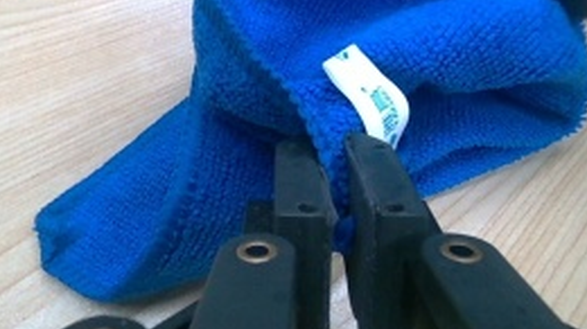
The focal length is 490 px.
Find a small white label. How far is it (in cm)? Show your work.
Position in the image: (378, 100)
Endpoints: (342, 52), (400, 135)
Span in the image = sqrt((400 - 342)^2 + (135 - 52)^2) = 101 px
Actual span: about 2.3 cm
Depth = focal length * actual span / span in the image = 490 * 2.3 / 101 = 11.2 cm
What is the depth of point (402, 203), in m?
0.078
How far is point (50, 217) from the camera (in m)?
0.136
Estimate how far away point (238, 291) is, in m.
0.063
